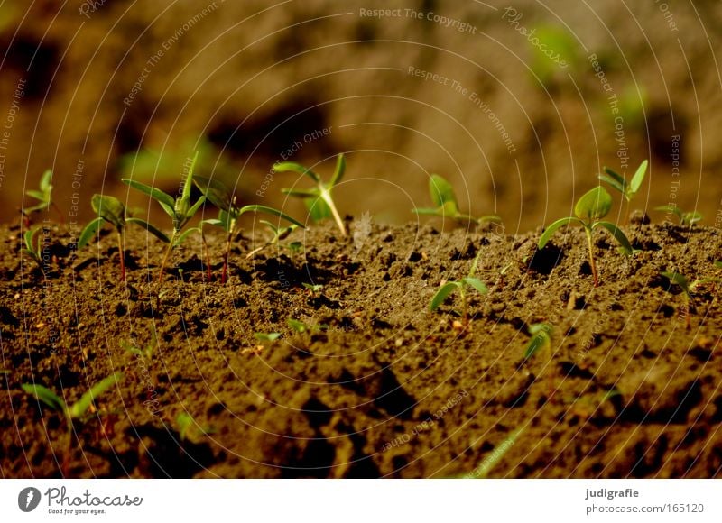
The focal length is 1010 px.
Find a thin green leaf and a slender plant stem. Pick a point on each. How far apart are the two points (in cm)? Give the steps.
Thin green leaf: at (270, 212), depth ≈ 33.6 cm
Slender plant stem: at (591, 256), depth ≈ 33.3 cm
Gap in the image plane ≈ 10.8 cm
Depth gap = 33.6 - 33.3 = 0.3 cm
Total distance = sqrt(gap in the image plane^2 + depth gap^2) = sqrt(10.8^2 + 0.3^2) = 10.8 cm
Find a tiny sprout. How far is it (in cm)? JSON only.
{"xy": [171, 209], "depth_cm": 34.2}
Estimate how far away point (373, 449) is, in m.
0.292
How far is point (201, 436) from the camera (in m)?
0.294
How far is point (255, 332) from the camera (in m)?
0.326
